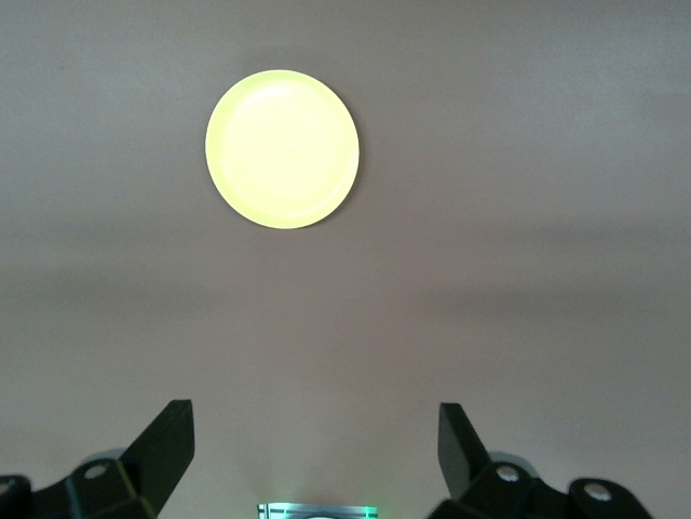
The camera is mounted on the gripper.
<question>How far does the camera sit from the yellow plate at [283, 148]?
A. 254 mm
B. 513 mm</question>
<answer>B. 513 mm</answer>
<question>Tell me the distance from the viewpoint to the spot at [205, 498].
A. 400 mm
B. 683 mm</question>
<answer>B. 683 mm</answer>
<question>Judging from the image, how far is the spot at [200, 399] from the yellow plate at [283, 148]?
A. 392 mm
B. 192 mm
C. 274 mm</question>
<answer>A. 392 mm</answer>
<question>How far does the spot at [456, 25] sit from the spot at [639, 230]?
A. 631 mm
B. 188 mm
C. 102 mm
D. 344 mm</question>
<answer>D. 344 mm</answer>
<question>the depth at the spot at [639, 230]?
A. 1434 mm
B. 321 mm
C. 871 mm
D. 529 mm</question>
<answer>D. 529 mm</answer>
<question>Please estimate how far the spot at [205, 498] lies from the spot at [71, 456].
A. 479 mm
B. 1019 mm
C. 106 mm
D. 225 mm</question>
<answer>D. 225 mm</answer>
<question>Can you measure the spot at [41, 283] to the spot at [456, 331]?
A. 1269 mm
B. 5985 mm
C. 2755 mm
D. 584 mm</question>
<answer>D. 584 mm</answer>
